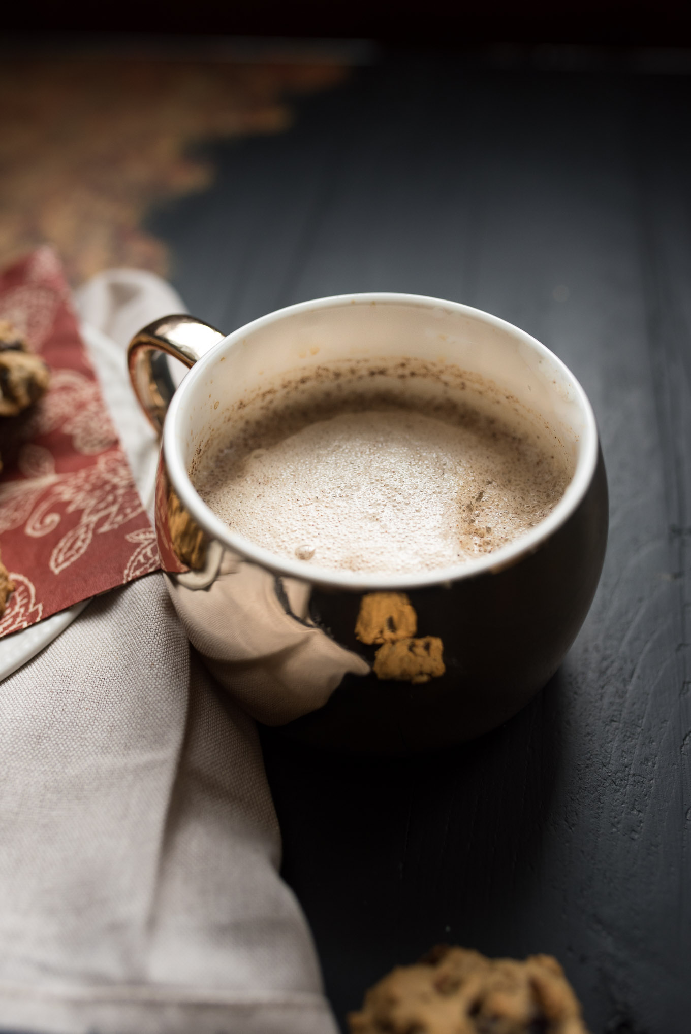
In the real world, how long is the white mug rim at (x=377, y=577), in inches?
About 3.2 in, I think.
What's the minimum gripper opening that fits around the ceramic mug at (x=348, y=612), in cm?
My estimate is 9.9 cm.
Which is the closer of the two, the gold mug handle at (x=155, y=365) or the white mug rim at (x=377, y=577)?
The white mug rim is the nearer one.
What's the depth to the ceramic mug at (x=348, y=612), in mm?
About 239 mm.
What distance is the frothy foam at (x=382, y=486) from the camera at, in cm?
Maybe 29.4 cm.
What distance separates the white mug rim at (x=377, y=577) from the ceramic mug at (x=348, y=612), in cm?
roughly 0.8 cm
